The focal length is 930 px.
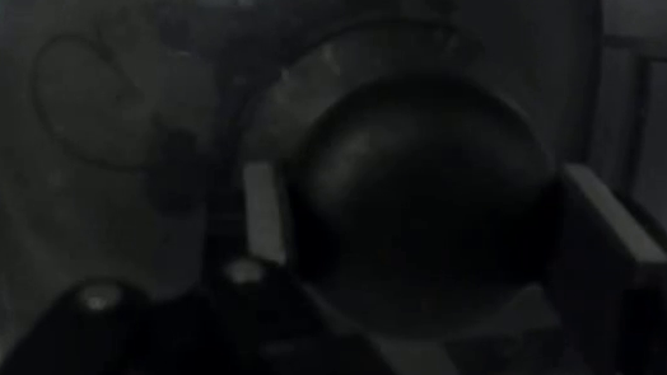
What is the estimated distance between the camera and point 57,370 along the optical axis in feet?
0.339

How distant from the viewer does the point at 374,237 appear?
0.162m

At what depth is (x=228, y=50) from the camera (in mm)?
206

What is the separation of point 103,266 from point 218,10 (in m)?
0.065

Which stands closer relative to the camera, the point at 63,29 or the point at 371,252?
the point at 371,252

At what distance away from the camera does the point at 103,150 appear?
209 millimetres

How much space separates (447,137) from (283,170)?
2.9 centimetres

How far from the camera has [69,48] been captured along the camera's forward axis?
0.669 ft

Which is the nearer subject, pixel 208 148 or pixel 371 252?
pixel 371 252

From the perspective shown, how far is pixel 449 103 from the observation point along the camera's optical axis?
164 millimetres

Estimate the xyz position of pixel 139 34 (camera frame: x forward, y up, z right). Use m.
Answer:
(0.204, 0.034, -0.043)

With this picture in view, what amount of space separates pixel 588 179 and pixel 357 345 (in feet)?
0.244

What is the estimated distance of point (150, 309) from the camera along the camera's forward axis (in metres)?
0.118

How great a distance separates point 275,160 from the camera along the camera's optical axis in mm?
171

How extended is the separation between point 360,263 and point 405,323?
1.4 cm

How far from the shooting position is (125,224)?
8.36 inches

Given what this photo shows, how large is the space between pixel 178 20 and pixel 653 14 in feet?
0.355

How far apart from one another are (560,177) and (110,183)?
10.0 cm

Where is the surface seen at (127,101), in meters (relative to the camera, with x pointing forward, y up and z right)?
(0.206, 0.020, -0.046)

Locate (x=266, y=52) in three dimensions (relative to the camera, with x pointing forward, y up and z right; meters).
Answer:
(0.206, 0.030, -0.015)
